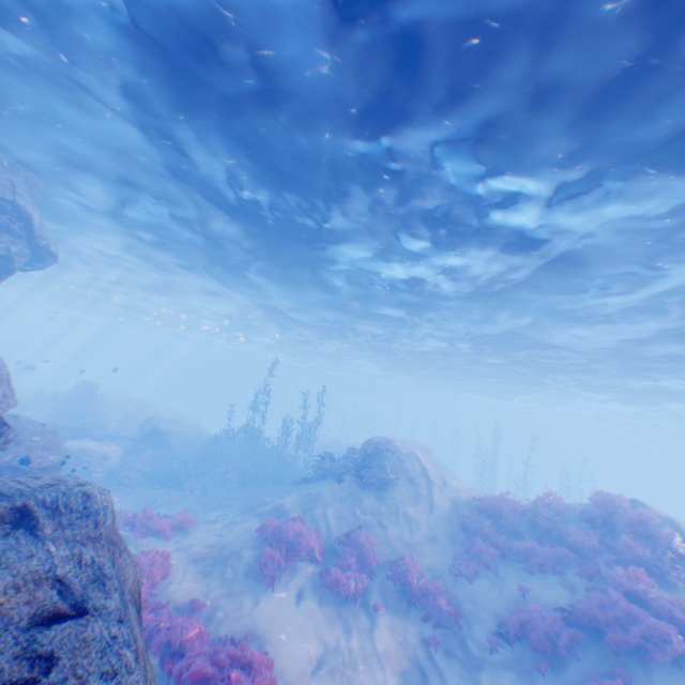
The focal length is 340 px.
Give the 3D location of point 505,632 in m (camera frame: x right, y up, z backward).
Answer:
(4.78, -8.47, -10.02)

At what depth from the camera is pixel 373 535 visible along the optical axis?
13.2 metres

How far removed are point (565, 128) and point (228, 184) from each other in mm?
10561

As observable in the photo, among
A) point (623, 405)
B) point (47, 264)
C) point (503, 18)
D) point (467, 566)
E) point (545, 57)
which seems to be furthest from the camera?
point (623, 405)

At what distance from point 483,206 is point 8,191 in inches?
690

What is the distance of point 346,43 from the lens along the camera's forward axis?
7051 mm

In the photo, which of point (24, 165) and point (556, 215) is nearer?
point (556, 215)

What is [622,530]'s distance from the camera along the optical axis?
464 inches

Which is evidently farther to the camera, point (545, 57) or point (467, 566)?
point (467, 566)

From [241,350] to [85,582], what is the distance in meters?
56.8

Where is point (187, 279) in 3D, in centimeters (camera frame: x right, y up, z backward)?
(-1144, 463, -2534)

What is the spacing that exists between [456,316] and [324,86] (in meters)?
15.7

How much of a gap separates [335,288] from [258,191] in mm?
8842

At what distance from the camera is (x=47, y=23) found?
797 cm

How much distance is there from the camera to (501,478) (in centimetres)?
6781

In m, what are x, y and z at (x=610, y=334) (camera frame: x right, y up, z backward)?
(14.81, 0.44, -18.92)

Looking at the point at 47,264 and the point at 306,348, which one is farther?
the point at 306,348

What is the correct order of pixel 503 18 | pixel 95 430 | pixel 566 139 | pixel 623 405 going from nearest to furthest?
pixel 503 18 < pixel 566 139 < pixel 95 430 < pixel 623 405

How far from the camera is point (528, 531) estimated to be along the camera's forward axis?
13430 millimetres

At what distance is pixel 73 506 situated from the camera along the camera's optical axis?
191 inches

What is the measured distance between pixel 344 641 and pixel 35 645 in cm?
888

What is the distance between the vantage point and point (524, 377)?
110 ft

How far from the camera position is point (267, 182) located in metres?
12.1
